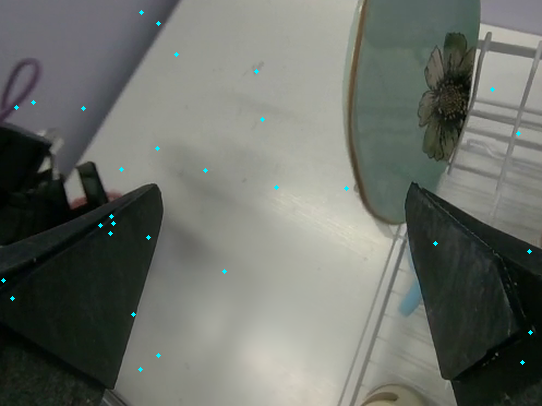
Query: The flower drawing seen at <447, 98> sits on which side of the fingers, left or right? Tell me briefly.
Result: The flower drawing seen at <447, 98>? right.
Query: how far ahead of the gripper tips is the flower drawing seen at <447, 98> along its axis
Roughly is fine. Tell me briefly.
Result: Looks like 6 inches.
